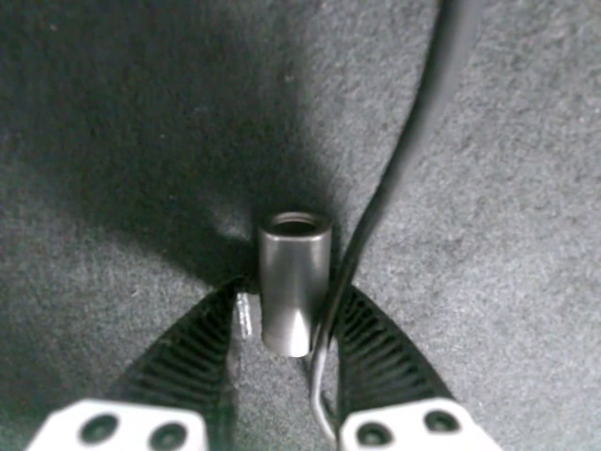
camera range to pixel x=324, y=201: 4 in
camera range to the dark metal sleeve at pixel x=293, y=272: 4 in
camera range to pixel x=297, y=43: 4 in
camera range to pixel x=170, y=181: 4 in
